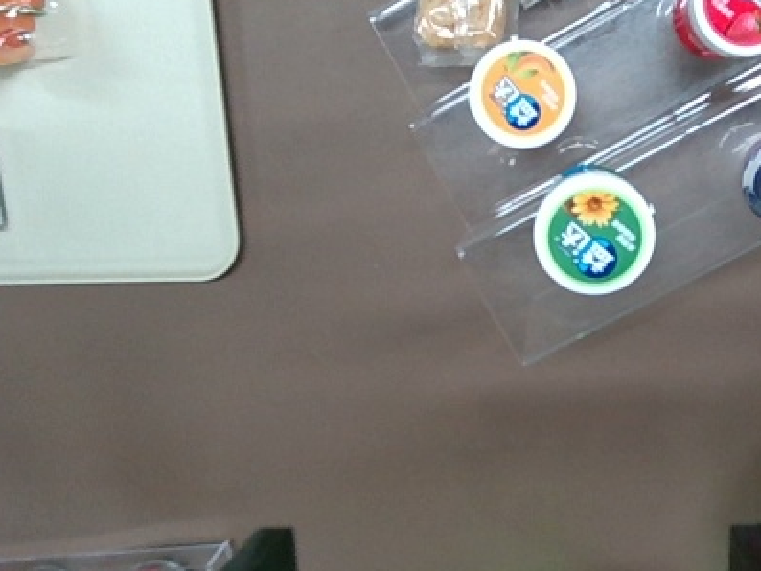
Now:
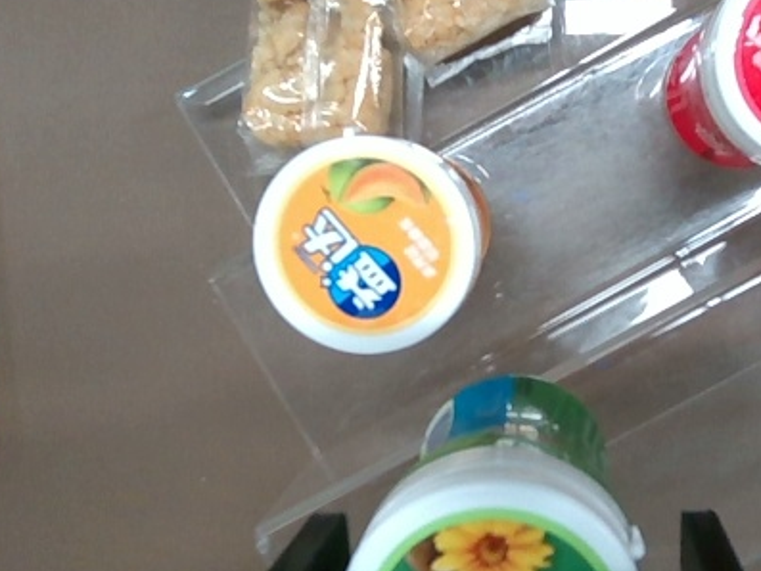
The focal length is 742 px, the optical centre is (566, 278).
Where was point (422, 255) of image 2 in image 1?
[550, 99]
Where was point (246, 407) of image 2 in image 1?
[404, 218]
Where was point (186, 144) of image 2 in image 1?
[366, 46]
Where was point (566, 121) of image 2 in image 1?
[615, 32]
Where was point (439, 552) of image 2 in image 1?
[575, 204]
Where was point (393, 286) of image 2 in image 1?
[536, 114]
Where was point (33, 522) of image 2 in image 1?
[271, 291]
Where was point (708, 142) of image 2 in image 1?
[694, 43]
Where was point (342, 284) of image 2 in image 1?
[511, 113]
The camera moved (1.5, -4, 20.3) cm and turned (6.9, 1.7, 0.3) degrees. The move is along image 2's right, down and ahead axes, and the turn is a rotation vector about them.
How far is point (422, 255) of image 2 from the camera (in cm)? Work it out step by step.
Same point in image 1: (550, 99)
Lens distortion: small
Corrected for the turn = (550, 99) rotated by (-6.9, -1.7, -0.3) degrees = (528, 191)
Parallax in x = 528 - 422 = 106 px
Pixels from centre = 528 - 566 = -38 px
Depth = (focal length × move right - pixels from centre × move ahead) / parallax = (742 × 1.5 - (-38) × 20.3) / 106 = (1113 - (-771.4)) / 106 = 1884.4 / 106 = 17.8 cm
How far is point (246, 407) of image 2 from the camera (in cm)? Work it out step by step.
Same point in image 1: (404, 218)
Lens distortion: small
Corrected for the turn = (404, 218) rotated by (-6.9, -1.7, -0.3) degrees = (381, 308)
Parallax in x = 381 - 246 = 135 px
Pixels from centre = 381 - 566 = -185 px
Depth = (focal length × move right - pixels from centre × move ahead) / parallax = (742 × 1.5 - (-185) × 20.3) / 135 = (1113 - (-3755.5)) / 135 = 4868.5 / 135 = 36.1 cm
